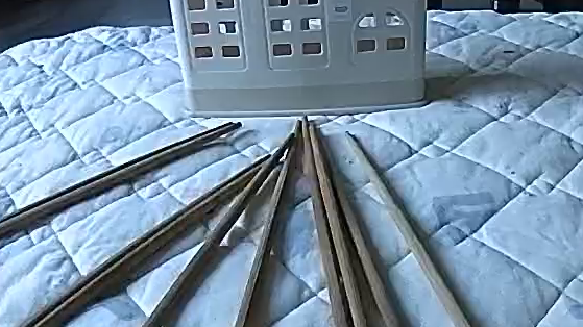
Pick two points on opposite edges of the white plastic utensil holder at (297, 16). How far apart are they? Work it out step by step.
True size ≈ 18.8 cm
Edges: (174, 24), (426, 9)
Size in the image = sqrt((426 - 174)^2 + (24 - 9)^2) = 252 px
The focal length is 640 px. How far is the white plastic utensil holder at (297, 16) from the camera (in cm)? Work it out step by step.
Distance = focal length * true size / size in the image = 640 * 18.8 / 252 = 47.7 cm
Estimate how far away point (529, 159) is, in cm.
41.9
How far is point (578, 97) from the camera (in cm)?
49.6
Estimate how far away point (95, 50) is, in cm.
65.3
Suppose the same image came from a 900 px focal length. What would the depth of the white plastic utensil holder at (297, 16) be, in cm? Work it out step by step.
Distance = focal length * true size / size in the image = 900 * 18.8 / 252 = 67.1 cm
